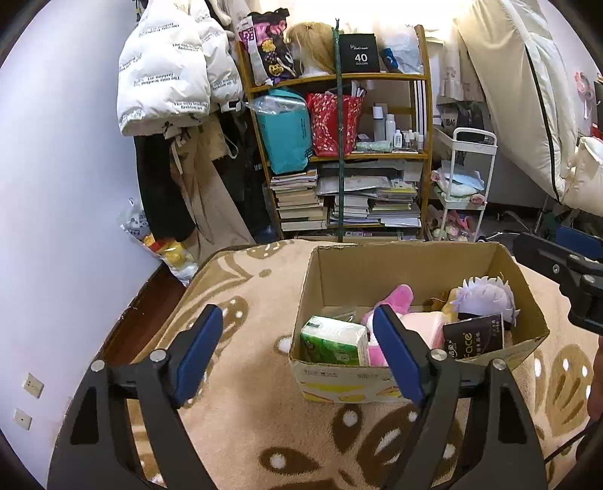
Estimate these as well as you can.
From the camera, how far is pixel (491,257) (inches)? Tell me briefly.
The distance between the lens and pixel (491,257) is 8.8 in.
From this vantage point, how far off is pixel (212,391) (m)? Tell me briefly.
The estimated depth of pixel (212,391) from the camera is 0.241 m.
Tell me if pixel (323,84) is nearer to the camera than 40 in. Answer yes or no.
yes
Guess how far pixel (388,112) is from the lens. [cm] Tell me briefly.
In this image, the depth of pixel (388,112) is roughly 88.4 cm.
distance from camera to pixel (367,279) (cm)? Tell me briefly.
From the viewpoint of this photo, pixel (367,279) is 27.8 cm away.
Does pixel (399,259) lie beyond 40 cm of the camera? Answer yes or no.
no
